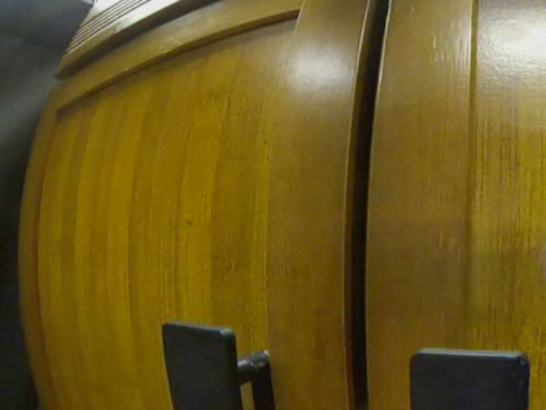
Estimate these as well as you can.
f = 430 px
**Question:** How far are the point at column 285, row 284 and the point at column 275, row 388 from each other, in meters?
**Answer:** 0.047 m

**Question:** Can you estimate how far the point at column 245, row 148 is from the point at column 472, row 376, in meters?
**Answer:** 0.168 m

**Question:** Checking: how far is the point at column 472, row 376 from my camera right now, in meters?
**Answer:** 0.086 m

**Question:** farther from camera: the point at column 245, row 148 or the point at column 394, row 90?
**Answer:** the point at column 245, row 148

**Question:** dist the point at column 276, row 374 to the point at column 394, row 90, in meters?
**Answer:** 0.125 m

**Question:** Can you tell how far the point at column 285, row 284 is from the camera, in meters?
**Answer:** 0.149 m

